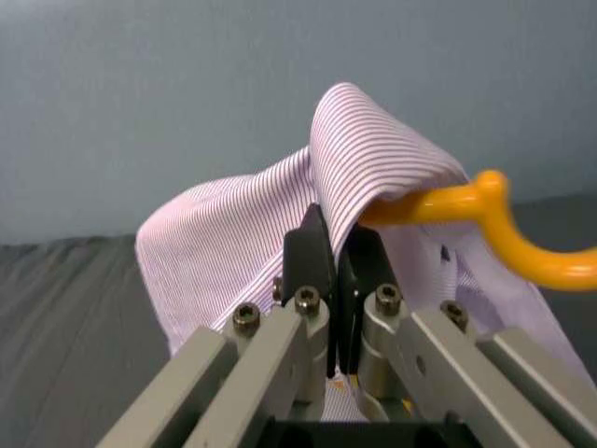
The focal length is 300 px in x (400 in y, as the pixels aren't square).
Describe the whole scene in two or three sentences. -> A metal gripper with black fingertips is pinching a piece of pale pink or lilac striped fabric that looks like a shirt. A shiny orange curved piece, shaped like a hook or part of a hanger, sticks out from under the fabric on the right. Behind them are a dark grey, slightly wrinkled surface and a plain blue-grey background.
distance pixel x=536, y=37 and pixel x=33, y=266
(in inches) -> 36.6
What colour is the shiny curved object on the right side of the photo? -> The shiny curved object is orange.
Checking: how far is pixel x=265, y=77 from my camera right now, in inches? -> 17.5
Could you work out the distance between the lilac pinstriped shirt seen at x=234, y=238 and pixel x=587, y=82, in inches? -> 20.2
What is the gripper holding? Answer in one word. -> Fabric
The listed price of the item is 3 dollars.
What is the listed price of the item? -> 3 dollars
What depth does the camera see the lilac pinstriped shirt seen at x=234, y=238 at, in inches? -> 6.9
